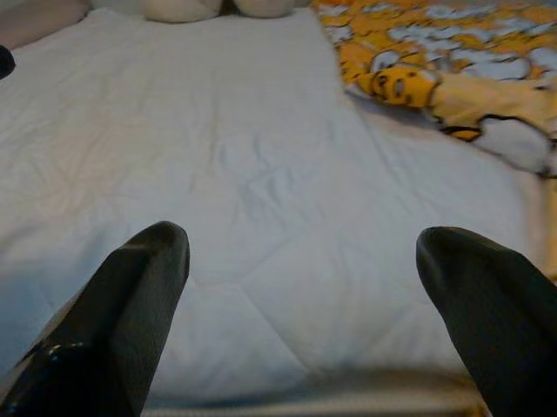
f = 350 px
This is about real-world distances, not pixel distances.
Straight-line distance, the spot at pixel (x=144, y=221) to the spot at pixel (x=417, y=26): 91 centimetres.
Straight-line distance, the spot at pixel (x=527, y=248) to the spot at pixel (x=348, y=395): 22 centimetres.
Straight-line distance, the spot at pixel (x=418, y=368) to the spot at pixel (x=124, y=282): 30 centimetres.
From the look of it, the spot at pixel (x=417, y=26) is 93 centimetres from the camera.
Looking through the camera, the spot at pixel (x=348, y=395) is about 31 centimetres away.
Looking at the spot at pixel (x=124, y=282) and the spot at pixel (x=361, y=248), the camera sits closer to the spot at pixel (x=124, y=282).
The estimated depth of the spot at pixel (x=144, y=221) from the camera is 37 centimetres.
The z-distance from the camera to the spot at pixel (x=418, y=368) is 30 centimetres.
